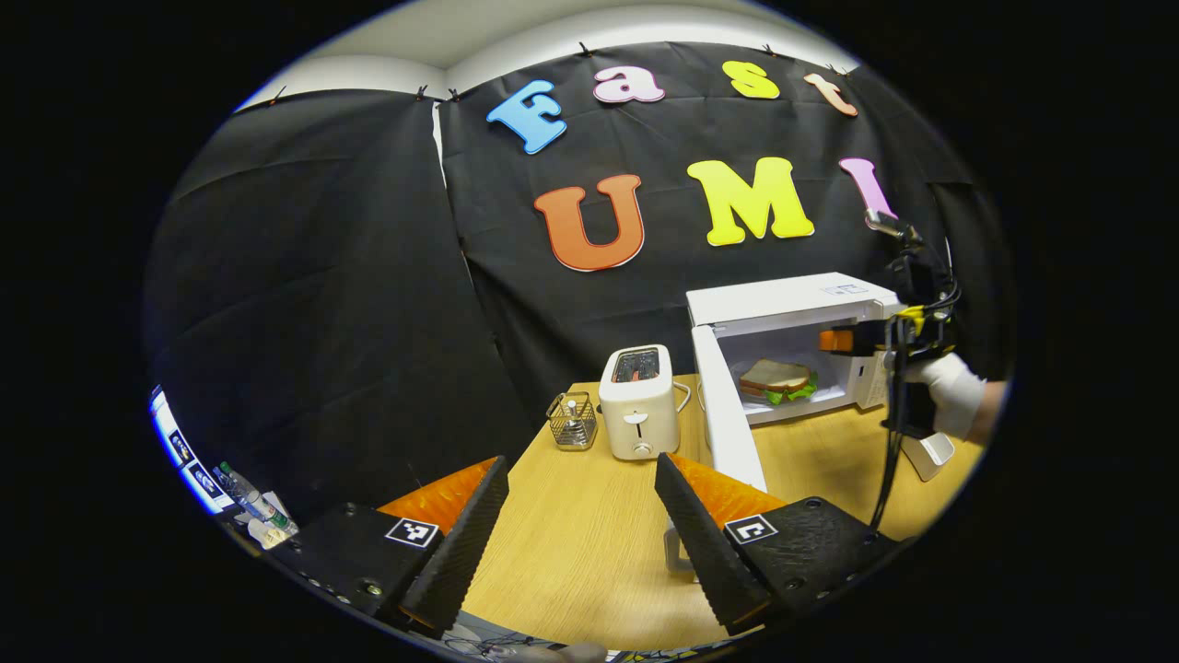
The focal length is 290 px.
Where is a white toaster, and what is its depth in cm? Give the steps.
Pixel: (638, 401)
Opposite edges: (601, 410), (675, 397)
Size in pixels = √((675 - 601)² + (410 - 397)²) = 75 px
True size ≈ 11.3 cm
Distance from the camera = focal length × true size / size in pixels = 290 × 11.3 / 75 = 43.7 cm
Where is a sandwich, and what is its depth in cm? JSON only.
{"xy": [777, 380], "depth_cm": 45.0}
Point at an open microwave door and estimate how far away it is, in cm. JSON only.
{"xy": [727, 415], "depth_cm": 19.5}
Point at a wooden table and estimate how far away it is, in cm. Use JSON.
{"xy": [570, 552], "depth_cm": 29.1}
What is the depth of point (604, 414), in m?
0.435
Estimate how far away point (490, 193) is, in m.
0.721
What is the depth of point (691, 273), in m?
0.737
